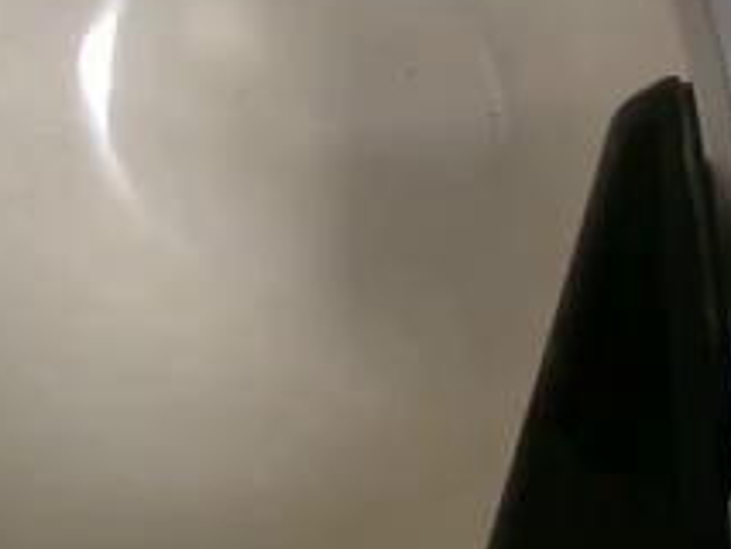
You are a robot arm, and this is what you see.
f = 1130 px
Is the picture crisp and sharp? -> No, it looks soft and blurry, with little fine detail.
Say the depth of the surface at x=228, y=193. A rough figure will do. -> 19 cm
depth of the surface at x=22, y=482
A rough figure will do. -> 19 cm
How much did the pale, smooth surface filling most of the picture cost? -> I can't tell its price from a photo.
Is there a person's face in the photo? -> No, there isn't.
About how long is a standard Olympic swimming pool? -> An Olympic swimming pool is 50 metres long.
